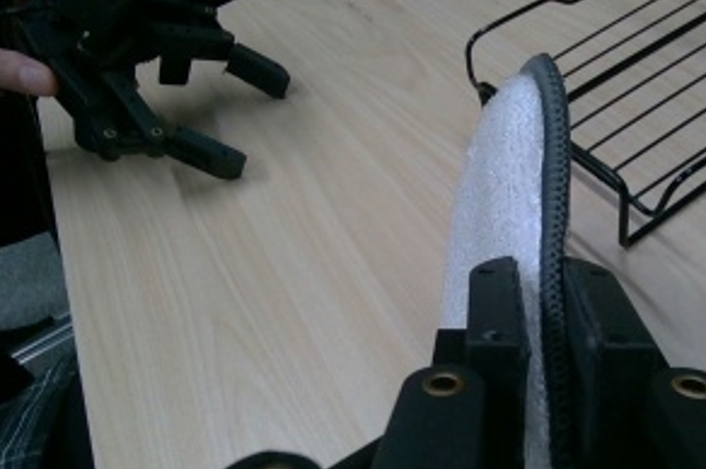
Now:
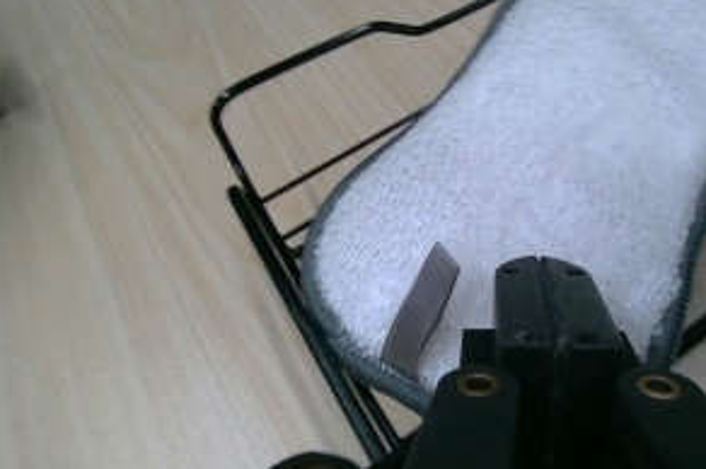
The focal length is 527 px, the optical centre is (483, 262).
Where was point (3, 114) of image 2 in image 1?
[286, 96]
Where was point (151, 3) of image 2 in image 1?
[360, 29]
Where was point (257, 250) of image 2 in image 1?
hidden
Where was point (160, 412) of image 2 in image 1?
[434, 222]
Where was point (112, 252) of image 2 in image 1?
[379, 154]
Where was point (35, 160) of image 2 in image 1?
[313, 117]
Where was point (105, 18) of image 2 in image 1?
[332, 40]
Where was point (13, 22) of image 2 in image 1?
[273, 51]
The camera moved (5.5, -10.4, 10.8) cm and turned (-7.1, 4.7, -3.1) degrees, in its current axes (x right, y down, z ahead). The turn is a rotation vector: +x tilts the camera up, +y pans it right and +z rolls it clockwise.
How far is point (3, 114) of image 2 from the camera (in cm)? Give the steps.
Same point in image 1: (286, 96)
Lens distortion: small
Without the rotation = (286, 96) rotated by (7.1, -4.7, 3.1) degrees = (235, 1)
Disparity in x = 235 - 3 = 232 px
Pixels from centre = 235 - 483 = -248 px
Depth = (focal length * move right - pixels from centre * move ahead) / disparity = (527 * 5.5 - (-248) * 10.8) / 232 = (2898.5 - (-2678.4)) / 232 = 5576.9 / 232 = 24.0 cm
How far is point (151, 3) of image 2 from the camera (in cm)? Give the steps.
Same point in image 1: (360, 29)
Lens distortion: small
Without the rotation = (360, 29) rotated by (7.1, -4.7, 3.1) degrees = (319, -69)
Disparity in x = 319 - 151 = 168 px
Pixels from centre = 319 - 483 = -164 px
Depth = (focal length * move right - pixels from centre * move ahead) / disparity = (527 * 5.5 - (-164) * 10.8) / 168 = (2898.5 - (-1771.2)) / 168 = 4669.7 / 168 = 27.8 cm
